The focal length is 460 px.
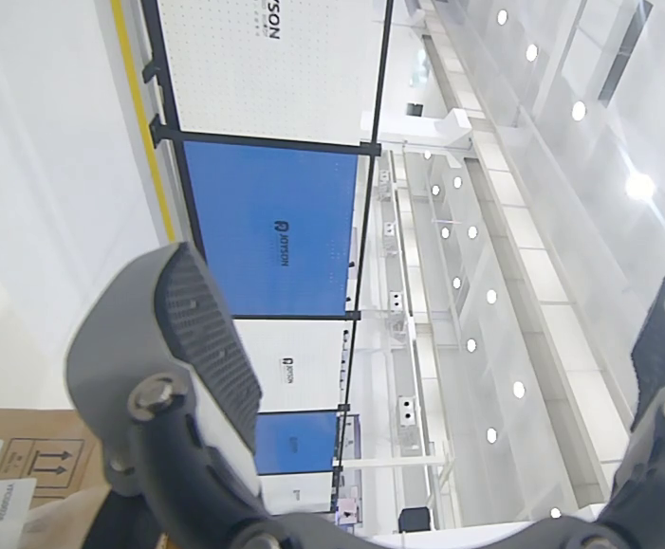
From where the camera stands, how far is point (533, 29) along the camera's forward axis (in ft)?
20.782

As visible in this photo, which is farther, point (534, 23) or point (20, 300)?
point (534, 23)

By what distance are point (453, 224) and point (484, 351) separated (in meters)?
2.359

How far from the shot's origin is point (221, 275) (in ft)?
10.543

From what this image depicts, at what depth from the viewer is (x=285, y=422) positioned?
438.0 centimetres

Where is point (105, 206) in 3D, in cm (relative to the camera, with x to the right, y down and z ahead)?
(-94.0, -28.8, 208.7)

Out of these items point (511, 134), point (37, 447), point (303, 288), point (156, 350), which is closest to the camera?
point (156, 350)

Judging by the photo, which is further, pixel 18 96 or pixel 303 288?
pixel 303 288

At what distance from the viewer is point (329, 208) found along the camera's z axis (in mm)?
2823

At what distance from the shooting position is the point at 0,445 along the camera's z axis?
1.116 ft

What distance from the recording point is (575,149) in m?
5.754

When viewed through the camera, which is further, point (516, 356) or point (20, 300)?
point (516, 356)

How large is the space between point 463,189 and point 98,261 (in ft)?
22.058

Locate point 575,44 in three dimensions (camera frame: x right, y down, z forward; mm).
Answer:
(3281, -3197, 5575)

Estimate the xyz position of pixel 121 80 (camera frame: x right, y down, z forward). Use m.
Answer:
(-0.909, -0.844, 2.115)

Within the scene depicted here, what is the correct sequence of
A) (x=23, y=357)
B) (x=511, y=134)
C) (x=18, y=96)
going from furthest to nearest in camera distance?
(x=511, y=134) > (x=18, y=96) > (x=23, y=357)

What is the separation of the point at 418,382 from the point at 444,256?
2.362 meters

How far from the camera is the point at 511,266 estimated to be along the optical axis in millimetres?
6585

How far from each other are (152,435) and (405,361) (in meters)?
7.389

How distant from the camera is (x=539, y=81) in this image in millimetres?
6317

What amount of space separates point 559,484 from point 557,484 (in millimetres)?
33

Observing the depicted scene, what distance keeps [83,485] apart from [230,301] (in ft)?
10.237

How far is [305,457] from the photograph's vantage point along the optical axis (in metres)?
4.851
